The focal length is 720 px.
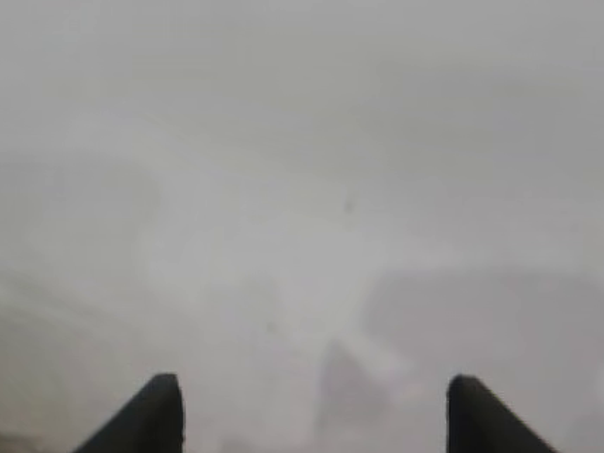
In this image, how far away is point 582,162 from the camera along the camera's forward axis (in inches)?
10.21

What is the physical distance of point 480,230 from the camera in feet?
0.864

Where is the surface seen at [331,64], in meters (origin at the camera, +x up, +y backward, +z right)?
(0.066, -0.295, 0.012)

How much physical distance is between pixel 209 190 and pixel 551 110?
13.6 centimetres

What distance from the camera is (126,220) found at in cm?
30.3

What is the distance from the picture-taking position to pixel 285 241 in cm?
28.3

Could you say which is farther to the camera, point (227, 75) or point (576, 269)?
point (227, 75)

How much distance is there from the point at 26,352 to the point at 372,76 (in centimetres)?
18.1

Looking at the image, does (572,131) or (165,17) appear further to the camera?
(165,17)

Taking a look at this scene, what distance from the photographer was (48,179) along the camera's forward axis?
1.042 ft

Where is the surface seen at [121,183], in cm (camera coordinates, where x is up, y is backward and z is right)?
(1.8, -30.8, -7.6)

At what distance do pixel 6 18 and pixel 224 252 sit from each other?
16.1 centimetres

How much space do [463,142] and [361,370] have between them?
9.4cm

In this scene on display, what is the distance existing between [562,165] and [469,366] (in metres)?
0.080

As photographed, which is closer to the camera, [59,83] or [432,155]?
[432,155]

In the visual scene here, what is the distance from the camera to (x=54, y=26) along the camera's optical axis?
1.103ft

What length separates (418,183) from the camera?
27.4 centimetres

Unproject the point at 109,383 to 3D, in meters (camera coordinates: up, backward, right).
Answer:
(-0.063, -0.289, -0.077)

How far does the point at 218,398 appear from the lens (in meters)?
0.276

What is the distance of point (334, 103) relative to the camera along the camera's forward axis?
29.0cm

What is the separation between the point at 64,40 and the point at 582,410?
0.265 metres
